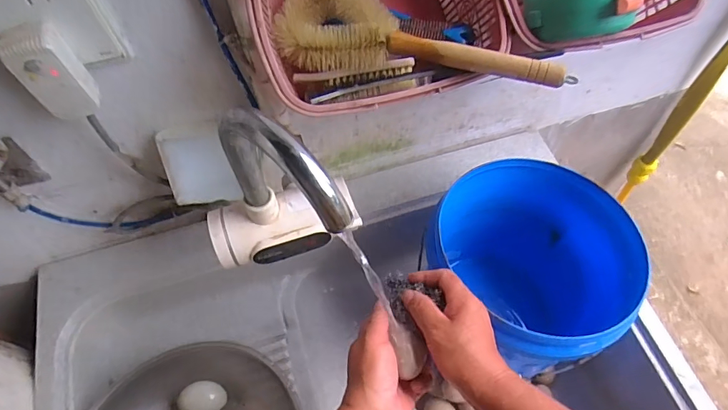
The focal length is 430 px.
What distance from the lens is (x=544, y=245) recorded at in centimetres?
66.6

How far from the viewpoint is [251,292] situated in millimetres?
681

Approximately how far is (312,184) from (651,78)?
724 millimetres

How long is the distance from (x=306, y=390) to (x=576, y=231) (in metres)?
0.451

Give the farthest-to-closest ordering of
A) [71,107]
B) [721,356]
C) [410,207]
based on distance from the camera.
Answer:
[721,356] → [410,207] → [71,107]

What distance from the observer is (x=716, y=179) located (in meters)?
1.744

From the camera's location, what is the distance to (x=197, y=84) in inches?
18.91

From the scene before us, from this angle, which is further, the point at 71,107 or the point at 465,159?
the point at 465,159

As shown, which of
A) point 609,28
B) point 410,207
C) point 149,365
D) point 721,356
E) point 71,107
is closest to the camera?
point 609,28

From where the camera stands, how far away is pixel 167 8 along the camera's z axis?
0.413 m

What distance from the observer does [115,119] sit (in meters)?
0.460

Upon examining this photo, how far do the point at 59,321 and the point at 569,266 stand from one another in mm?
711

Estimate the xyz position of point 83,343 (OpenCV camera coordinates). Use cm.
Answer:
(-37.3, 18.6, 58.9)

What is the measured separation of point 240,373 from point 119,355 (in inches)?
7.64

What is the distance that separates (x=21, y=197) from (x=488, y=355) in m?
0.526

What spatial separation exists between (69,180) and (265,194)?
11.04 inches

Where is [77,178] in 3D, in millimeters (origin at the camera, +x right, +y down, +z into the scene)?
(-340, -31, 532)

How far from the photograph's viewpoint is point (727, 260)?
1.571 m

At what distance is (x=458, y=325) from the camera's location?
0.381 m

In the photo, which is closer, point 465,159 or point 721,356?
point 465,159

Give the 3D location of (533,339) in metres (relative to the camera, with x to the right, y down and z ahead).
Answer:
(0.183, 0.145, 0.452)

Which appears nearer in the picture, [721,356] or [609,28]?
[609,28]

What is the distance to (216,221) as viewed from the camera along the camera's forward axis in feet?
1.433
